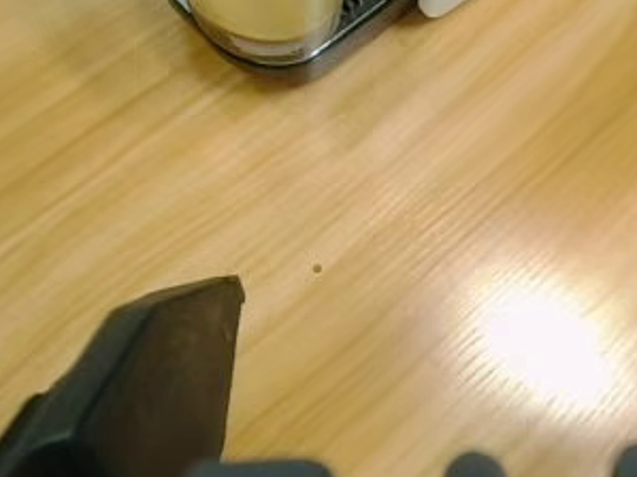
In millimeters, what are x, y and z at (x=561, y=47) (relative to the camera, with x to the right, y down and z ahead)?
(129, -103, 335)

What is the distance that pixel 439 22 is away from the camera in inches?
13.20

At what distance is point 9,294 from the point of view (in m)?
0.285

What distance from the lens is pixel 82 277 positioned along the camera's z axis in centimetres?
28.8

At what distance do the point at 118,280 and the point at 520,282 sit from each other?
179mm

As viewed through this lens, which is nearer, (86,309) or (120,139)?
(86,309)

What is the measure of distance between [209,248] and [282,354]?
0.185ft

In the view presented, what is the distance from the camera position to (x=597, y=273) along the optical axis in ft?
0.977

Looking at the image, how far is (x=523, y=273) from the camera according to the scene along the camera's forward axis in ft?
0.972

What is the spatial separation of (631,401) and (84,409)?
0.893 ft

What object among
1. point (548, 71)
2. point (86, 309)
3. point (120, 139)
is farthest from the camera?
point (548, 71)

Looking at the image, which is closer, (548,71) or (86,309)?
(86,309)

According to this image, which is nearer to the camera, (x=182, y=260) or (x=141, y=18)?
(x=182, y=260)

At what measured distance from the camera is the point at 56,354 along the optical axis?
0.278m

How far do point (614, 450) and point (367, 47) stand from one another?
231 mm

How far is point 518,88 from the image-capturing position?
326mm

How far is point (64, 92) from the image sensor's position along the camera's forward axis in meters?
0.313

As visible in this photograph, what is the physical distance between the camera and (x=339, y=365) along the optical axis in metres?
0.280

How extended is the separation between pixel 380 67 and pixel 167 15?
0.323ft

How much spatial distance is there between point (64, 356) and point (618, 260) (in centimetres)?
25.5

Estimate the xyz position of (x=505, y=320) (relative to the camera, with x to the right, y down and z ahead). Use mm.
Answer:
(88, 38, 289)

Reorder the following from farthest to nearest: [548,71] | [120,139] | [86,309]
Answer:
1. [548,71]
2. [120,139]
3. [86,309]

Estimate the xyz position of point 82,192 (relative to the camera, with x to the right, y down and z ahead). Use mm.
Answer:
(-97, -18, 299)
